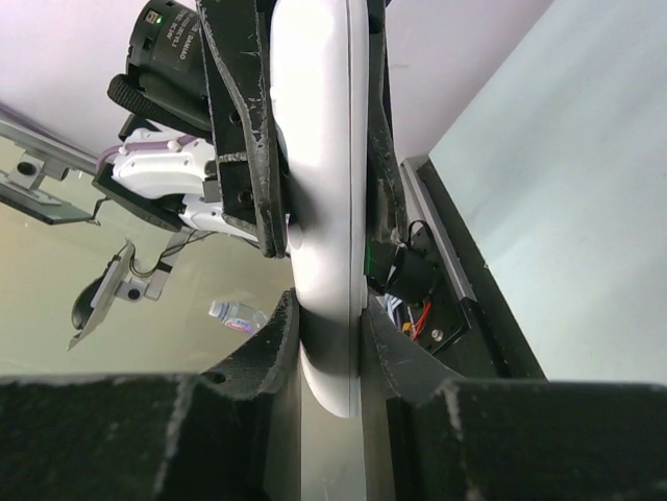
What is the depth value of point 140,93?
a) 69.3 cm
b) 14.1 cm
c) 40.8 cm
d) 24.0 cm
d
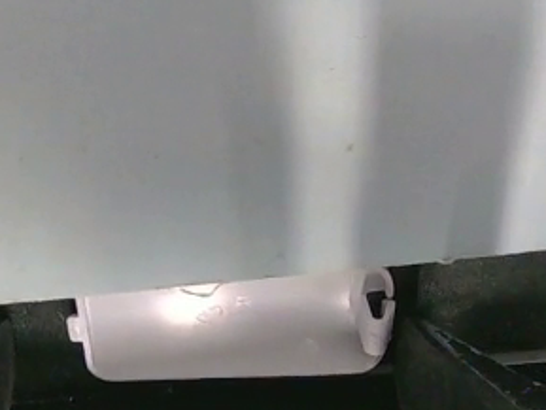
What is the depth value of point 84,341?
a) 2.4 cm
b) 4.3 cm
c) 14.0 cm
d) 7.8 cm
c
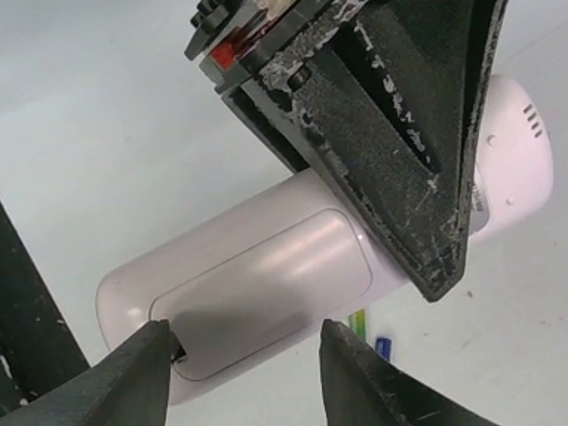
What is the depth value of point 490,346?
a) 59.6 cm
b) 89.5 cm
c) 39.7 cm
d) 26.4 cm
c
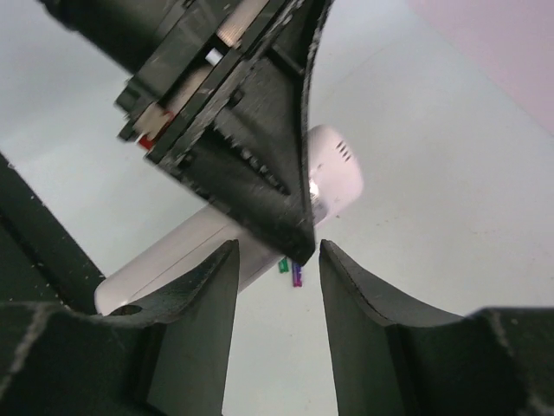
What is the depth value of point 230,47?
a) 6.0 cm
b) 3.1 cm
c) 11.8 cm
c
